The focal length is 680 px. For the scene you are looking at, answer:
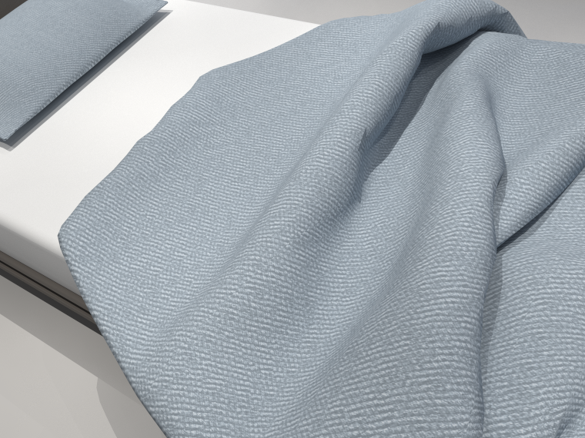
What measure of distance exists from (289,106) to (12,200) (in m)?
0.71

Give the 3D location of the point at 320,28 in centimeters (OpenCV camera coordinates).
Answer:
(8, -53, 188)

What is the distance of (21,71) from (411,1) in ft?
5.25

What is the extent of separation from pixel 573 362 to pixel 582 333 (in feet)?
0.20

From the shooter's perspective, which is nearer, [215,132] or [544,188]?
[544,188]

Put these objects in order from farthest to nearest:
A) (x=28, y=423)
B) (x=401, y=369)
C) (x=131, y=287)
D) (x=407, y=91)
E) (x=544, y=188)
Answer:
(x=28, y=423), (x=407, y=91), (x=131, y=287), (x=544, y=188), (x=401, y=369)

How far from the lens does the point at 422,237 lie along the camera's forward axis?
114 centimetres

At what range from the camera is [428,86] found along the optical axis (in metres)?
1.59

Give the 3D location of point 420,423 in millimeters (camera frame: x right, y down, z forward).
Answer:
(172, 274, 920)

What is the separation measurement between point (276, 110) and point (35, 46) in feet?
2.55

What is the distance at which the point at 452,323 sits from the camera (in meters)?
0.98

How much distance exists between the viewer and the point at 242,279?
3.92ft

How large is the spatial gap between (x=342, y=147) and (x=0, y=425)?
3.72ft

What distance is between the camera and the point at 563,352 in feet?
3.25

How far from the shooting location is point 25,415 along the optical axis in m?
1.74

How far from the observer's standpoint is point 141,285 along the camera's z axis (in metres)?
1.34

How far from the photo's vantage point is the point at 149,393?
116 cm

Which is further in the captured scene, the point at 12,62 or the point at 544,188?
the point at 12,62

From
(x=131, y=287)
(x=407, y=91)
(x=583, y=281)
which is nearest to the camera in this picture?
(x=583, y=281)

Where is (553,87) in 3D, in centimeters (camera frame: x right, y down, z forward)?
(57, -29, 147)

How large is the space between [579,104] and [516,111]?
0.43ft

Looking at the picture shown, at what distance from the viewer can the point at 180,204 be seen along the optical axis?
1.47 m

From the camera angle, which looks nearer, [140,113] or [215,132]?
[215,132]
